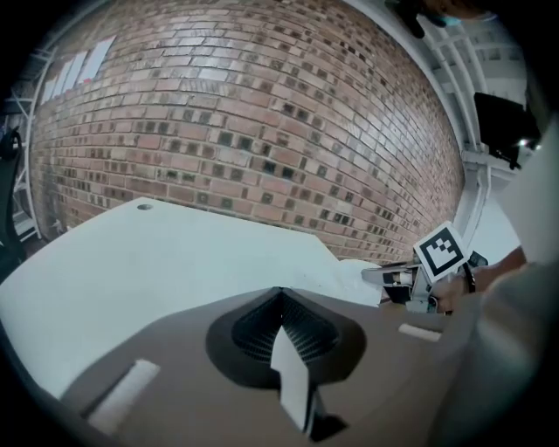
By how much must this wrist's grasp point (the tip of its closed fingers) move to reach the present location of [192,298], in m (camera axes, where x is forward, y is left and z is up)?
(0.055, 0.140, -0.064)

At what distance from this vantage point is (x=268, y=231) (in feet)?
1.620

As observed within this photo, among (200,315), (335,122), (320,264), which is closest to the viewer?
(200,315)

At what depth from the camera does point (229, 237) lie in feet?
1.200

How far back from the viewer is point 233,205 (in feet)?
1.681

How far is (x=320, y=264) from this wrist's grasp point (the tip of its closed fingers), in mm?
308

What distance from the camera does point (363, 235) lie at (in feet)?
2.353

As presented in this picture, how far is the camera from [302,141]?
469 millimetres

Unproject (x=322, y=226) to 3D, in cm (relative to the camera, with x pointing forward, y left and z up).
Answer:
(63.2, -22.0, -2.0)

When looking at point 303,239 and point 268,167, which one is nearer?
point 268,167

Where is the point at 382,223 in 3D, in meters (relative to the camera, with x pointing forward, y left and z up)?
(0.719, -0.669, -0.004)

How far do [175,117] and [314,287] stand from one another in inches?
28.33

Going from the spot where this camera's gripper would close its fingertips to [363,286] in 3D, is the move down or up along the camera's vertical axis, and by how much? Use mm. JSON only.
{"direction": "down", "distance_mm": 79}

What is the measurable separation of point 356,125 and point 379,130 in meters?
0.166

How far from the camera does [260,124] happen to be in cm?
41.7

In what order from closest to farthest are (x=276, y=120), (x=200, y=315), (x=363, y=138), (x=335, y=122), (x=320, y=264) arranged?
(x=200, y=315) < (x=320, y=264) < (x=276, y=120) < (x=335, y=122) < (x=363, y=138)

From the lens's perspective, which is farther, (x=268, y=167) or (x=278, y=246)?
(x=268, y=167)

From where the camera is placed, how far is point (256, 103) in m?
0.382

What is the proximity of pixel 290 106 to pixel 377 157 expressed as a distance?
50.9 cm

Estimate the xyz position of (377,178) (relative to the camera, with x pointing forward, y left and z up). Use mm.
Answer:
(596, -541, 240)

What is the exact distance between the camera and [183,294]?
0.163 metres

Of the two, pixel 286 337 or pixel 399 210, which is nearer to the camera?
pixel 286 337

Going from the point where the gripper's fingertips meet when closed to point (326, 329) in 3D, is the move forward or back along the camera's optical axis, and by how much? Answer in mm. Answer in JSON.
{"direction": "back", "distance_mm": 53}

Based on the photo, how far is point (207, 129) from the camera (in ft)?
1.261

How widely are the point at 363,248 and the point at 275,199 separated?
0.665 meters

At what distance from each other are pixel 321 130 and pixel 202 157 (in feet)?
1.587

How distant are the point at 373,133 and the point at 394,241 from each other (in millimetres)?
807
